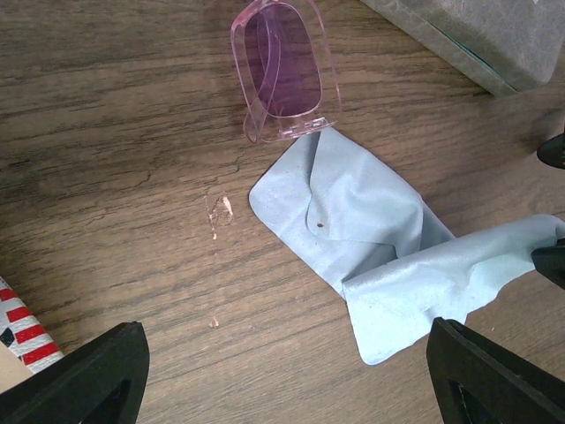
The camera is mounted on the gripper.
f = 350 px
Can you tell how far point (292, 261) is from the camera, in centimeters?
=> 20.1 centimeters
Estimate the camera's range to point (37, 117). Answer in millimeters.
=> 151 millimeters
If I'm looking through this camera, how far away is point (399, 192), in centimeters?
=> 22.0 centimeters
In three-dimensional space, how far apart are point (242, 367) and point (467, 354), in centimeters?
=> 14.7 centimeters
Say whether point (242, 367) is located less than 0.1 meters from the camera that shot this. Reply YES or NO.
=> NO
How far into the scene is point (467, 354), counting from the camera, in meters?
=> 0.074 meters
